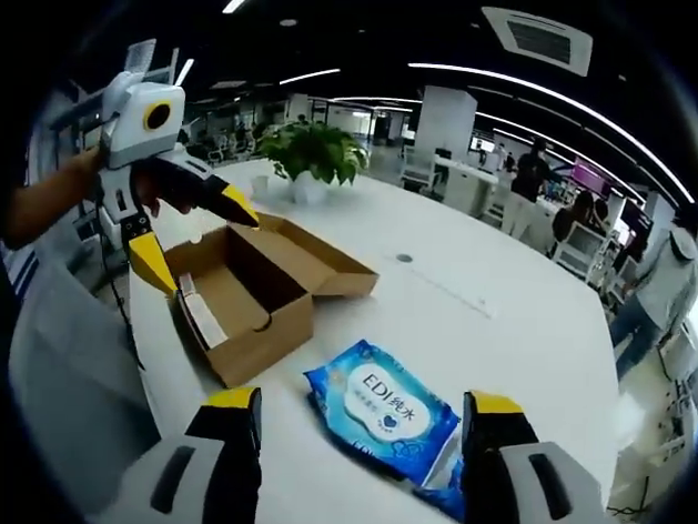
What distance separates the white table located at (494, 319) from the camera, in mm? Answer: I'd estimate 406 millimetres.
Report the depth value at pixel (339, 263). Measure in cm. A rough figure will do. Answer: It's about 47 centimetres away.
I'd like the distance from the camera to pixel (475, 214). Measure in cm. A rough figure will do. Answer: Its depth is about 298 centimetres.
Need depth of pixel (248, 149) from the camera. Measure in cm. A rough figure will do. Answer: 474 centimetres.
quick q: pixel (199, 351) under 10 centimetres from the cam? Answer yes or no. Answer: No.
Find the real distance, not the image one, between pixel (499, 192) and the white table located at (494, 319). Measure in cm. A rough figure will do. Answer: Roughly 278 centimetres in a straight line.
